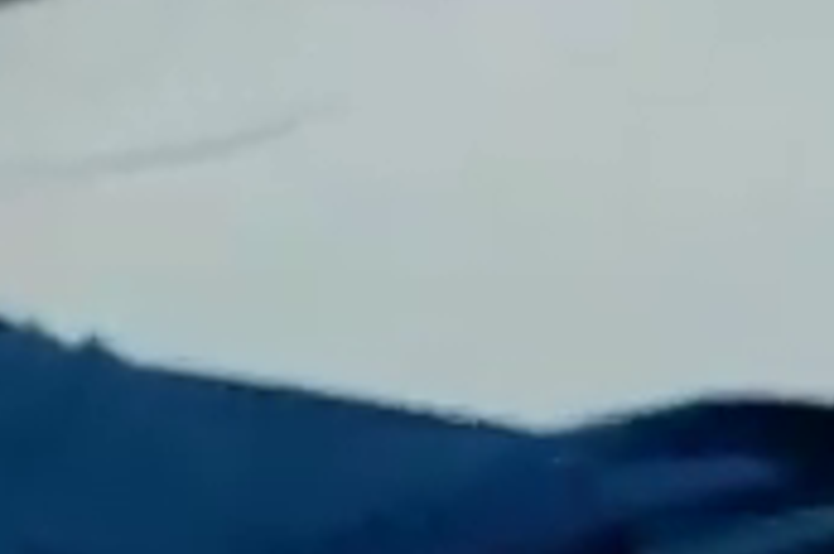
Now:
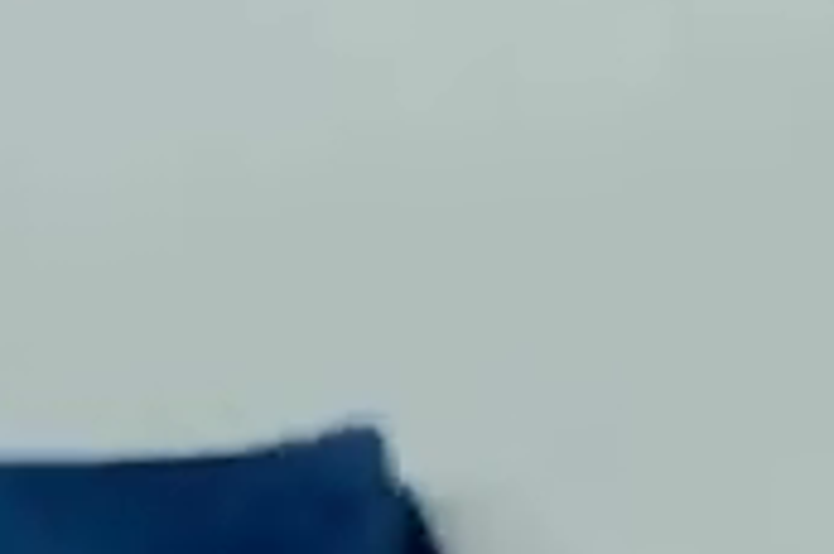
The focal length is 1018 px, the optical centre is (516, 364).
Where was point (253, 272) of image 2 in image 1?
[814, 332]
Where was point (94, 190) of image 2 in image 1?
[624, 218]
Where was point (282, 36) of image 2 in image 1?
[782, 115]
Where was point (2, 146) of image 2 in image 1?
[504, 153]
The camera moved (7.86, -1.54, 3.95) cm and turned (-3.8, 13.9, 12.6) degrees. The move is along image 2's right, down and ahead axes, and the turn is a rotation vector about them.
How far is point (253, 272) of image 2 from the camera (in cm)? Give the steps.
In image 1: (814, 332)
Lens distortion: too large to triangulate
Depth ≈ 25.9 cm
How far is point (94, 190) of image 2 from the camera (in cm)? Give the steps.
In image 1: (624, 218)
Lens distortion: too large to triangulate
Depth ≈ 31.7 cm
